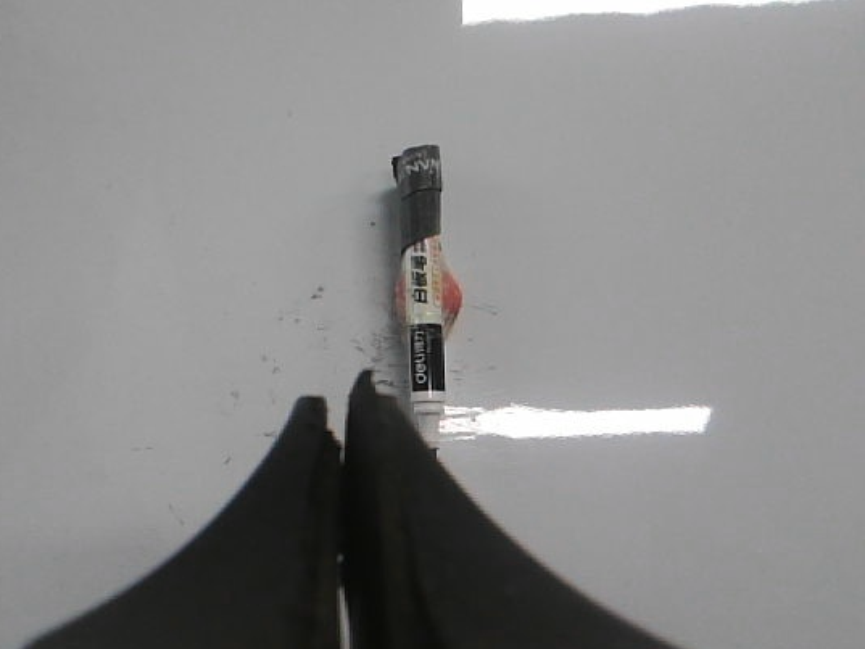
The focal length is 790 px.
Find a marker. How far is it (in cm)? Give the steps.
Location: (422, 282)
Endpoints: (413, 148), (442, 414)
Apparent size = √((442 - 413)² + (414 - 148)²) = 268 px
Actual size ≈ 11.4 cm
Depth = focal length × actual size / apparent size = 790 × 11.4 / 268 = 33.6 cm
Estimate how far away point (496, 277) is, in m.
0.36
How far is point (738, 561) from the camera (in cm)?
32.4
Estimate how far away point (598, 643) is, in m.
0.06
